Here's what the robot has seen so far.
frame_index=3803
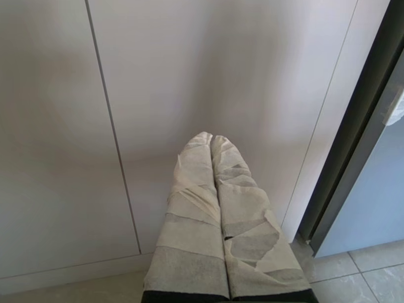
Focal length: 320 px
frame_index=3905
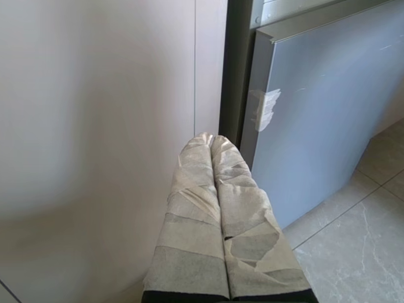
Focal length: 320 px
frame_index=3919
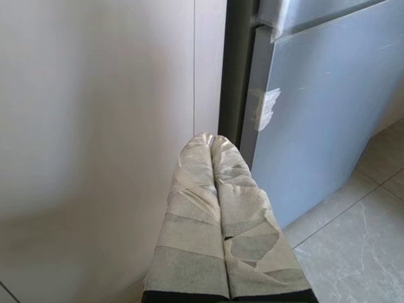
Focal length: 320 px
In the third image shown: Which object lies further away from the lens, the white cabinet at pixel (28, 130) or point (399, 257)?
Looks like point (399, 257).
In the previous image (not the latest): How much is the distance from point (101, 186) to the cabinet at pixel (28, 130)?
They're about 7.5 inches apart.
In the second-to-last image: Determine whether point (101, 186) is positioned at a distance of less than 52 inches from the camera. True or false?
true
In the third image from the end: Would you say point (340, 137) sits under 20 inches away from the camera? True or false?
false
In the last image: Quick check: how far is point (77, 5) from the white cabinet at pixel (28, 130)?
Straight line: 7.1 inches.
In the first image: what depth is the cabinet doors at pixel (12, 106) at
20.4 inches or so.
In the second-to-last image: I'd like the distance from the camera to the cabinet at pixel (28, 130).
It's about 17.2 inches away.
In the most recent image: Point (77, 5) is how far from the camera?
Its depth is about 15.3 inches.
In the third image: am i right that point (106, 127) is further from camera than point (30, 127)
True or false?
true
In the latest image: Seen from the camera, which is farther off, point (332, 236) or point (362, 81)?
Looks like point (332, 236).
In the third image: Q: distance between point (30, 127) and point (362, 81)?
About 29.8 inches apart.
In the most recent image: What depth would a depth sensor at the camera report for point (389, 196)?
Looks like 52.4 inches.
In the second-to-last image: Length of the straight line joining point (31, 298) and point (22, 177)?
Approximately 13.2 inches.
